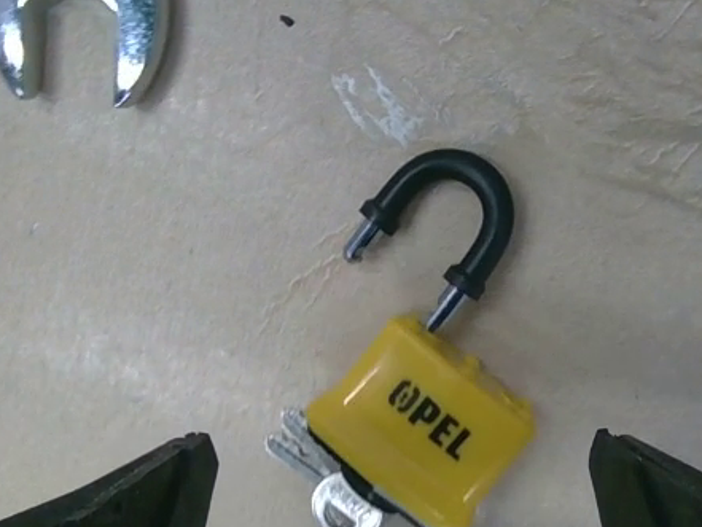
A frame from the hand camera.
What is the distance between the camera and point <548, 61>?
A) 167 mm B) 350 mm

A) 167 mm

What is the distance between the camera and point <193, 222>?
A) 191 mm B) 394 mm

A) 191 mm

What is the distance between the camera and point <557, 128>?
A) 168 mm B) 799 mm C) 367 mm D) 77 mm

A) 168 mm

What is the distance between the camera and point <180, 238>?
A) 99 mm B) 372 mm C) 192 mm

C) 192 mm

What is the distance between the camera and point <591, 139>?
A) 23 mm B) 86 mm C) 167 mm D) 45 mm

C) 167 mm

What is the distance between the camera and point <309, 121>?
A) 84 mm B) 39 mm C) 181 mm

C) 181 mm

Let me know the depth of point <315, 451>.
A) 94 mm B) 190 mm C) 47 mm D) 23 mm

B) 190 mm

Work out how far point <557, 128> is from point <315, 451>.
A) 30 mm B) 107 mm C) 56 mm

B) 107 mm

